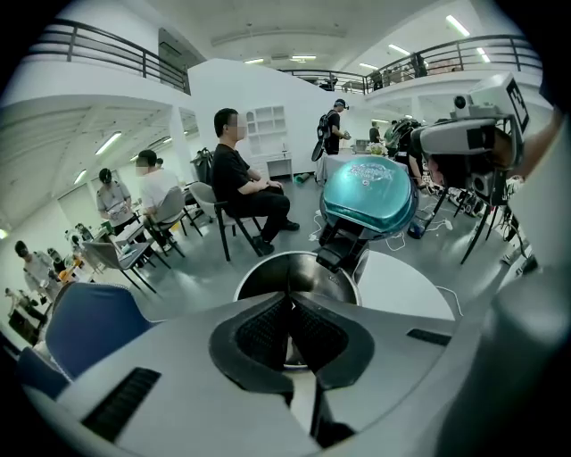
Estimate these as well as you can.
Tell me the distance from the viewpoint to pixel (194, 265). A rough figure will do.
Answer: 143 cm
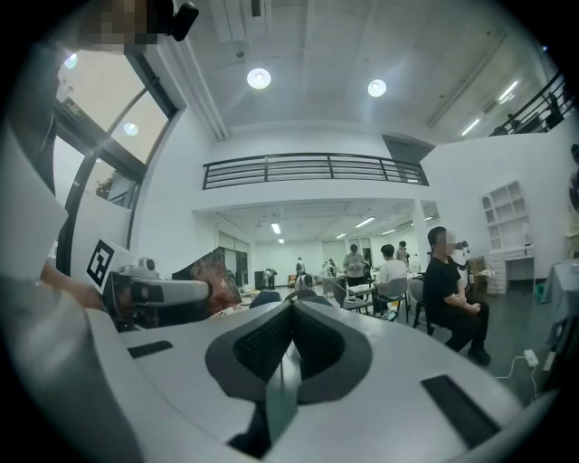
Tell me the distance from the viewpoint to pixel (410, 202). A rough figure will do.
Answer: 304 cm
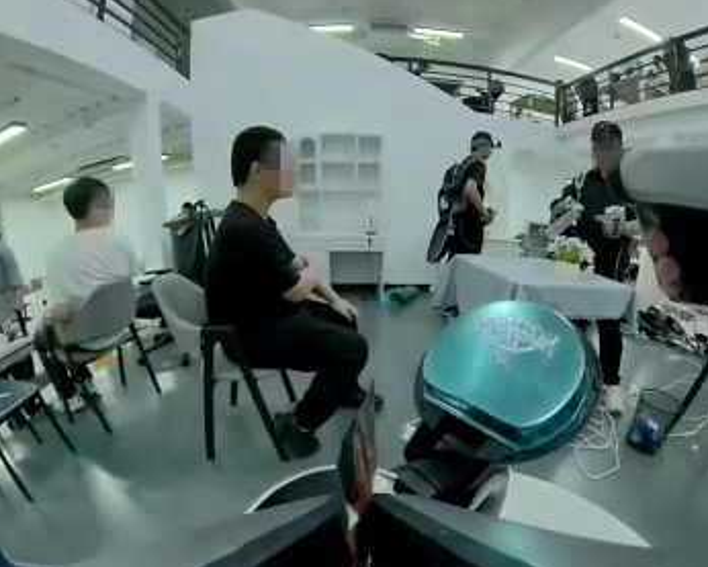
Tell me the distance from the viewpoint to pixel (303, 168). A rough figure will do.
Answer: 386 cm
